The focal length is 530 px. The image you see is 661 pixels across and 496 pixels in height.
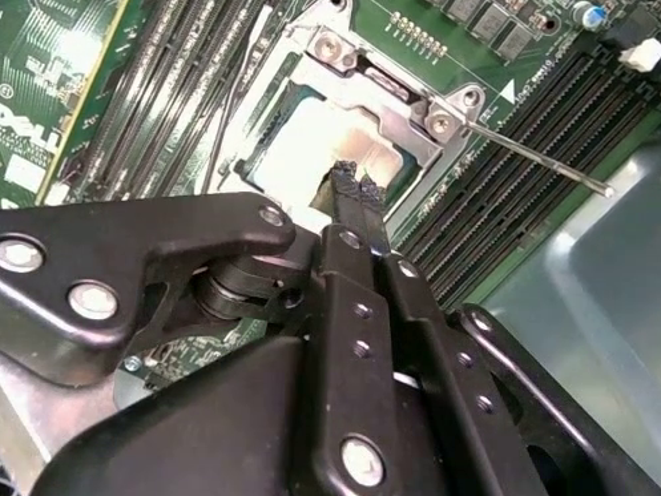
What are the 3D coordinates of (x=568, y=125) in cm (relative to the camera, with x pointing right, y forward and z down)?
(8.3, 18.7, -4.3)

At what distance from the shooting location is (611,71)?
0.17 metres

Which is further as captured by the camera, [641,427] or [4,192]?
[4,192]

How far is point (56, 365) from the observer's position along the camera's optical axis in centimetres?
6.5

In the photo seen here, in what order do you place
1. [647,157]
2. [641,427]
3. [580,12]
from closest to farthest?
[641,427], [580,12], [647,157]

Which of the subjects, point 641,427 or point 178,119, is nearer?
point 641,427

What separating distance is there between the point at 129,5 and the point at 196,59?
3.4cm

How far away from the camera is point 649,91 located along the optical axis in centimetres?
17.0

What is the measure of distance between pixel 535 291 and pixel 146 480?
18.2 cm

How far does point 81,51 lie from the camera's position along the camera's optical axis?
17.3cm

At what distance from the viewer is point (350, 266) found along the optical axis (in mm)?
111

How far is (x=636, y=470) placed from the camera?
0.316 ft

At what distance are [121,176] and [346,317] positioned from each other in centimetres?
13.7

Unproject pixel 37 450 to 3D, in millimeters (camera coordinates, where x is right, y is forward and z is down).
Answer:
(-34, 60, 24)

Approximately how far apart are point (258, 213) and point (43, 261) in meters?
0.05

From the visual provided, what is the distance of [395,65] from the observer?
17.5 cm

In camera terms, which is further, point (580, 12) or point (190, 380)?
point (580, 12)

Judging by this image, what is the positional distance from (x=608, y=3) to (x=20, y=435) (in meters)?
0.19

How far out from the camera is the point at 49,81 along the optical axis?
0.584 ft

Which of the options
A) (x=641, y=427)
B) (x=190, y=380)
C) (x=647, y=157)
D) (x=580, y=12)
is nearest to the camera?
(x=190, y=380)

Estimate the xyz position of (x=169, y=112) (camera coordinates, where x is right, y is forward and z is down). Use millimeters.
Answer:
(-56, 181, -47)

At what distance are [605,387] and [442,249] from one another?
0.250ft

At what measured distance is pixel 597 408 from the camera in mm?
160
